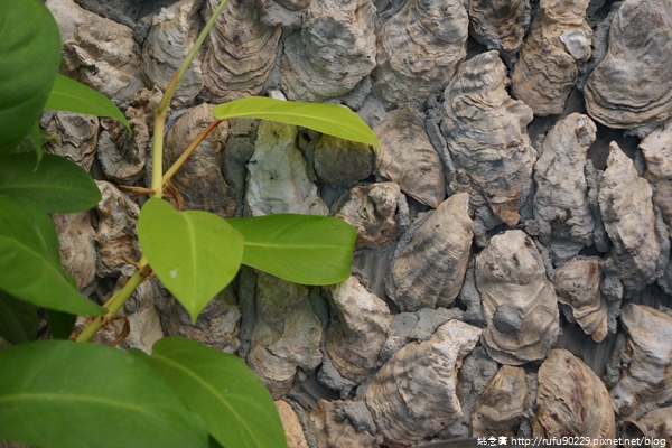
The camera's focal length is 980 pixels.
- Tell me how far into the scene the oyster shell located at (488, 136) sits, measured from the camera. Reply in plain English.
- Depth: 69.0 centimeters.
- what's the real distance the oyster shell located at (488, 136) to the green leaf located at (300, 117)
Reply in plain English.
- Around 15.4 centimeters, point to point.
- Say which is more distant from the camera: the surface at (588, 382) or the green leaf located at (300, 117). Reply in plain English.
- That would be the surface at (588, 382).
